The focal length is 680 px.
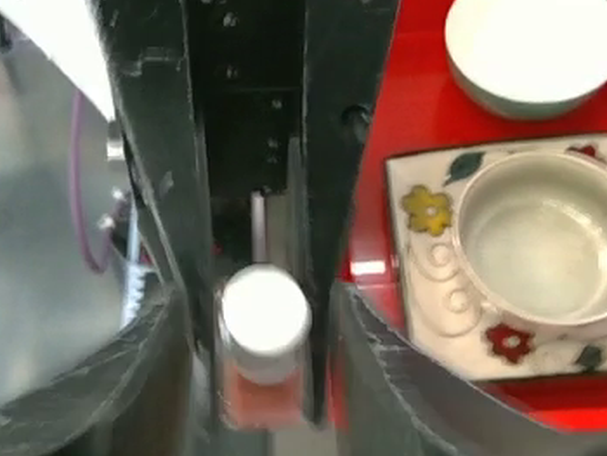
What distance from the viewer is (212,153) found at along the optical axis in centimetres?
19.1

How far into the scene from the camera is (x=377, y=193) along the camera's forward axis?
0.624 meters

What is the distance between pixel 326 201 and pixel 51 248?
0.546m

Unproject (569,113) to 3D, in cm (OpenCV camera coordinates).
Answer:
(24.8, -10.7, 63.7)

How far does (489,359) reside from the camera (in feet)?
1.751

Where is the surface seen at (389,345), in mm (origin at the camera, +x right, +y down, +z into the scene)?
(13, 18, 107)

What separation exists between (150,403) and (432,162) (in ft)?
1.779

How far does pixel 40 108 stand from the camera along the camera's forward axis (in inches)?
28.71

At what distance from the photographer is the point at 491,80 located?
0.594m

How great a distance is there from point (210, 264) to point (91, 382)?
0.081m

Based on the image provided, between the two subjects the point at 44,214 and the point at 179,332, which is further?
the point at 44,214

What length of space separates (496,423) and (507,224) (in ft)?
1.709

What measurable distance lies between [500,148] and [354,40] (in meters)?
0.490

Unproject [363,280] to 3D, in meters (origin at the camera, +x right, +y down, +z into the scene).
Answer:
(0.051, 0.044, 0.589)

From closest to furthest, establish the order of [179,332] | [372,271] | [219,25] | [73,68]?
[179,332], [219,25], [73,68], [372,271]

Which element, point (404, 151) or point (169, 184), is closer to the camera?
point (169, 184)

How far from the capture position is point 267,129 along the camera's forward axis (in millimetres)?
187

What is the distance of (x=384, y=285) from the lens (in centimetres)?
58.3

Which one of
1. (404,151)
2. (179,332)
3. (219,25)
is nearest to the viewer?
(179,332)

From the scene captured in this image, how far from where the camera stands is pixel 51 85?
2.430ft

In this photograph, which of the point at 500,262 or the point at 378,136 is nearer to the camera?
the point at 500,262

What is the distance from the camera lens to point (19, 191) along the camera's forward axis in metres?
0.683

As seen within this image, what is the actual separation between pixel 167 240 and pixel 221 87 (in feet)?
0.138
